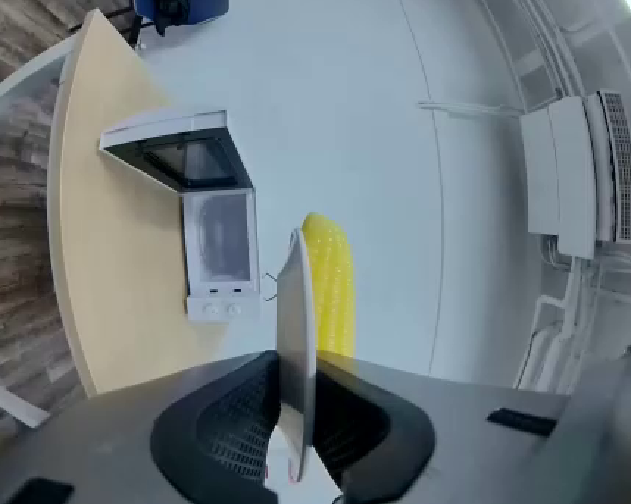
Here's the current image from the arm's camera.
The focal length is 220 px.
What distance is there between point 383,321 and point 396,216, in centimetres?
63.3 cm
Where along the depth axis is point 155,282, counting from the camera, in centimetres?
42.5 cm
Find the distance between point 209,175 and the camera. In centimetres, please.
47.0 cm
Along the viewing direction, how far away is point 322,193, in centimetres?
116.5 cm
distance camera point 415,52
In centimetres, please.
114.4 cm
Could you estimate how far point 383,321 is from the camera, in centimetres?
134.4 cm
